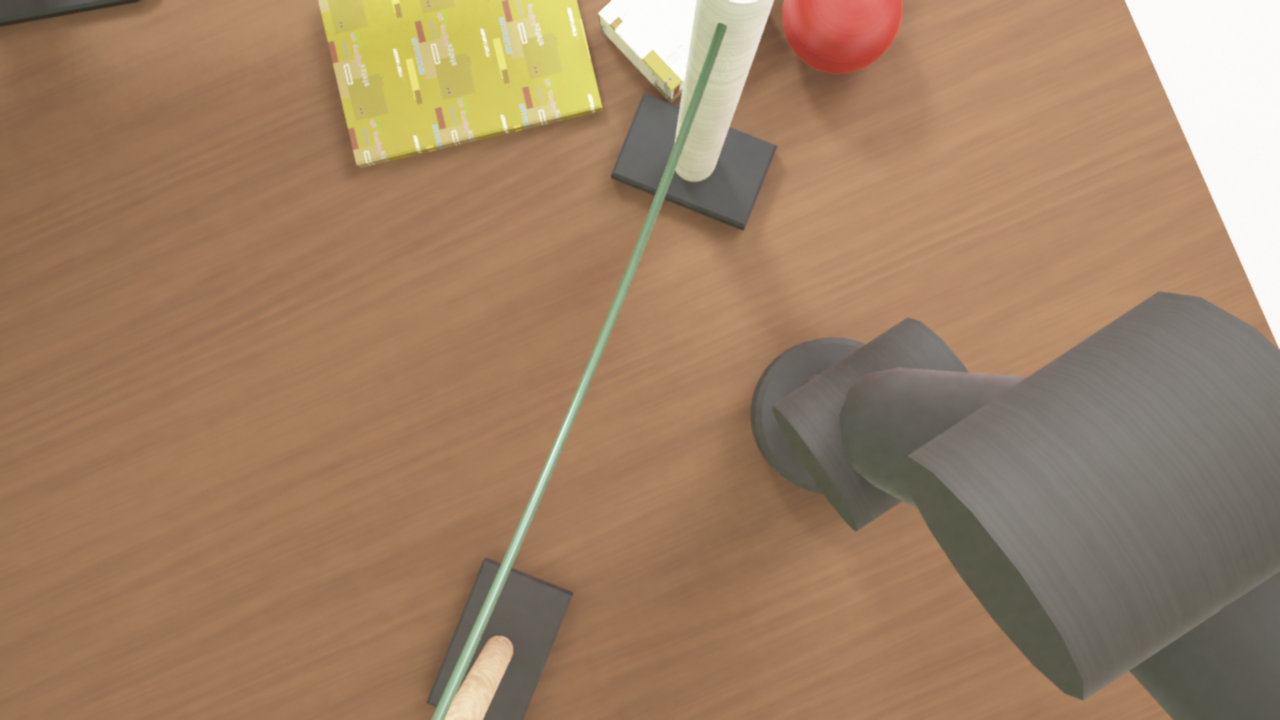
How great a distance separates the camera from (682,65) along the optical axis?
64.8 cm

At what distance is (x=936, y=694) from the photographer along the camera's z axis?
0.668 meters

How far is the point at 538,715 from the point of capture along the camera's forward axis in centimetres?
66.7

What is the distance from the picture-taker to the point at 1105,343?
0.879ft

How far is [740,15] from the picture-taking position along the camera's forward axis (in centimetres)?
36.1

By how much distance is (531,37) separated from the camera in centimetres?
66.8

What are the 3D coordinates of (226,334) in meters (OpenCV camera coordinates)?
(-0.282, -0.017, 0.673)

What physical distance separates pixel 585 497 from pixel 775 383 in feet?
0.495

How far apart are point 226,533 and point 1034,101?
2.054 ft

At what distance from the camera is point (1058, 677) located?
0.880 ft

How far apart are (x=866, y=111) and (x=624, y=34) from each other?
0.570ft

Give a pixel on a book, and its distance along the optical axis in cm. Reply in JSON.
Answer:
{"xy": [455, 70], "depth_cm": 66.7}

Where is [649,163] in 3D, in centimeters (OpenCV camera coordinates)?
(0.6, -13.2, 66.1)

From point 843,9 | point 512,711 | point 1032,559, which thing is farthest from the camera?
point 512,711

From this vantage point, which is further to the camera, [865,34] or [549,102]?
[549,102]

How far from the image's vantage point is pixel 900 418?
387mm

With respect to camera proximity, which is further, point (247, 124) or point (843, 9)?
point (247, 124)

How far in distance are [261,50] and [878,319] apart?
1.515 ft
